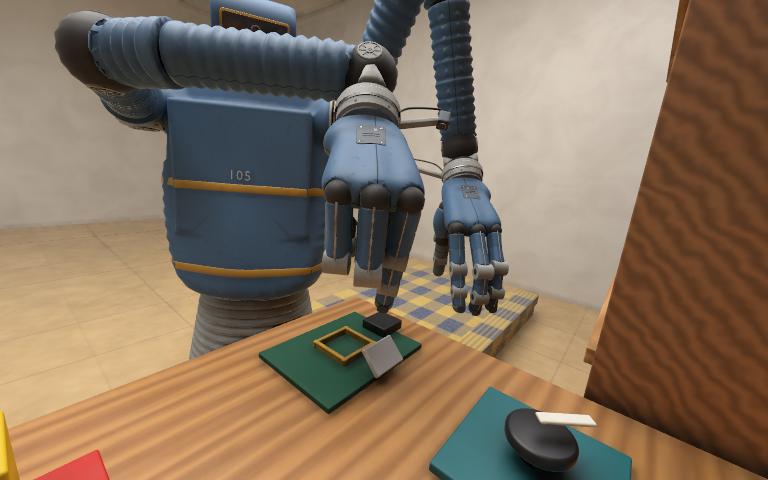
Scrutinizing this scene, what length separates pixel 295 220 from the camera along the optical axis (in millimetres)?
877

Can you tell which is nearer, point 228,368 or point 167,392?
point 167,392

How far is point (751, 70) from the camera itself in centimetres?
28.6

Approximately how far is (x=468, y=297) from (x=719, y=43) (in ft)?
7.292

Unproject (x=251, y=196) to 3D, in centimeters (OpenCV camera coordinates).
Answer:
(-35.2, -11.6, 84.4)

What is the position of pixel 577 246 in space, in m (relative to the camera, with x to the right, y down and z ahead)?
(1.656, 0.056, 2.717)

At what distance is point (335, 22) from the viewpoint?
412.4 centimetres

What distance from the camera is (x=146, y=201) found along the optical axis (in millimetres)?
4547

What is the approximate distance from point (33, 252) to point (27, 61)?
7.251ft

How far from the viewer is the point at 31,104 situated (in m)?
3.540

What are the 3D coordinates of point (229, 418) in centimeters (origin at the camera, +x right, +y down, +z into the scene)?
(-15.6, 18.0, 32.0)

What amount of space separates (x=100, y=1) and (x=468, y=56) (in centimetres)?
534.2

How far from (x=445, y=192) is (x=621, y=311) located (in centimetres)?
36.5

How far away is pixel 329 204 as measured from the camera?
1.014 ft

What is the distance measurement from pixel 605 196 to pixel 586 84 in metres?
0.905

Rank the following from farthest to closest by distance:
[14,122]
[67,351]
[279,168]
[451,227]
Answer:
[14,122] → [67,351] → [279,168] → [451,227]

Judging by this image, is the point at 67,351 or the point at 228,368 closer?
the point at 228,368

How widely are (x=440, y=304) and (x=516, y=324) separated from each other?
1.651 ft

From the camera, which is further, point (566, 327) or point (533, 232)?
point (533, 232)

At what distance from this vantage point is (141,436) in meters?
0.292

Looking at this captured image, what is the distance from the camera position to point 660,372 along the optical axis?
0.356 metres

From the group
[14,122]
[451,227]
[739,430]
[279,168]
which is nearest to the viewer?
[739,430]

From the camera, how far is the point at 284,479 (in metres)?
0.264
